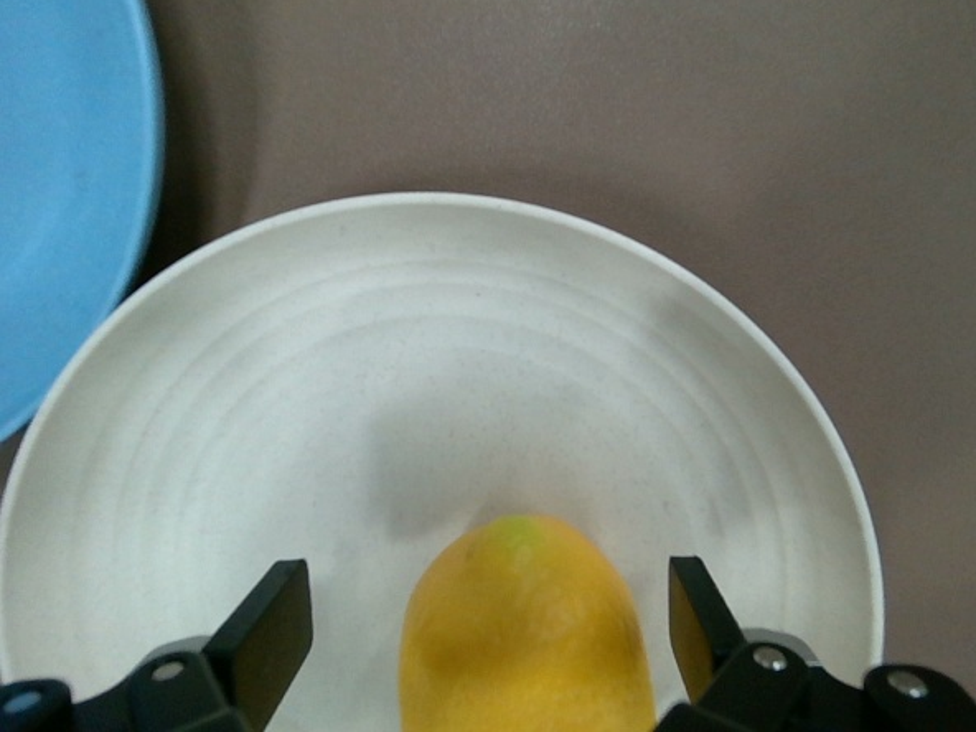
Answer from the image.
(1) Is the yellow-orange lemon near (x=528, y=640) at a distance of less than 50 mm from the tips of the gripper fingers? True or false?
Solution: true
